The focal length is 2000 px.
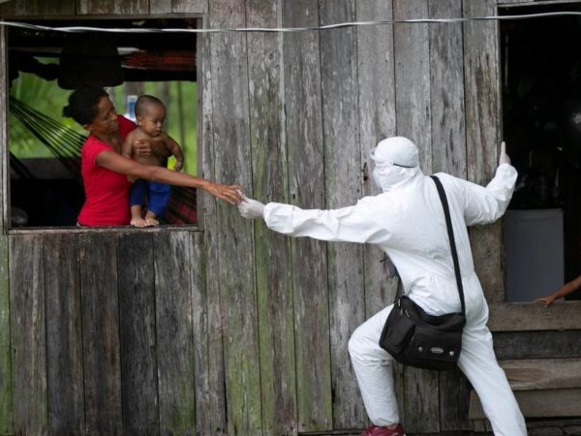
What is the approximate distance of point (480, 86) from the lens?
1012cm

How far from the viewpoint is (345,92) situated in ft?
33.0

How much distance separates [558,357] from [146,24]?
12.9 feet

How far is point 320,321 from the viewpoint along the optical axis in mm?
10199

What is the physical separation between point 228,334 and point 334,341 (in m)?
0.55

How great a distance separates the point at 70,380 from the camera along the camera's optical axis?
10118 millimetres

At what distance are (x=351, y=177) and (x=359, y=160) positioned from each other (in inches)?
3.9

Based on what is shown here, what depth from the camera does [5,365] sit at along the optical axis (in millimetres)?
10035

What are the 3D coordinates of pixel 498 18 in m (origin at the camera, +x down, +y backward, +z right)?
(-0.97, -9.80, 1.02)

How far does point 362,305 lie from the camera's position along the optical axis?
33.5ft

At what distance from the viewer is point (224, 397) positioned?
403 inches

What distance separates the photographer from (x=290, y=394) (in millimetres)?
10259

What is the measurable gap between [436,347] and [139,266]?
5.63 feet

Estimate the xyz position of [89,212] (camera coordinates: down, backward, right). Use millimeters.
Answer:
(-28, -10564, -1063)

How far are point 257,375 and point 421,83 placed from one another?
1705mm

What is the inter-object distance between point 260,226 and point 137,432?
123 centimetres

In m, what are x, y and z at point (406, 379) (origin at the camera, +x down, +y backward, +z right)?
(0.83, -10.33, 0.60)

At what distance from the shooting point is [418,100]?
1007cm
